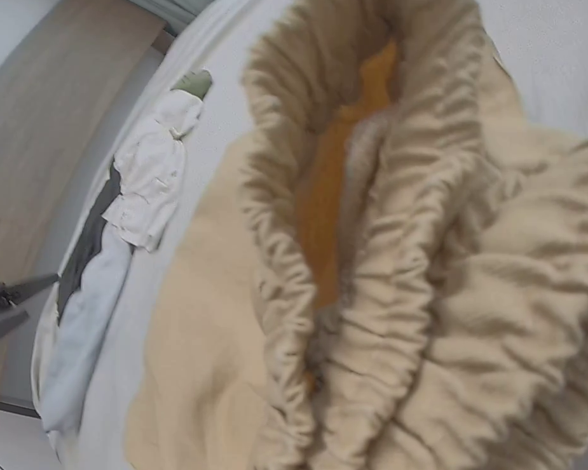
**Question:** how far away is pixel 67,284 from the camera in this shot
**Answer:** 50.0 centimeters

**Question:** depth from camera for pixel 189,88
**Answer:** 49.1 centimeters

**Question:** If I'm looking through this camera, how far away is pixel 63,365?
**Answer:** 38.5 centimeters

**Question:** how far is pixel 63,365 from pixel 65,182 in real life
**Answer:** 71.1 centimeters

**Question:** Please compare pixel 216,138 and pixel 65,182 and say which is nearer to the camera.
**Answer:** pixel 216,138

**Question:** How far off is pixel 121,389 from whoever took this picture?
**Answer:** 27.4 centimeters

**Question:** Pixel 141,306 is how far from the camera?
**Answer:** 32.0 centimeters

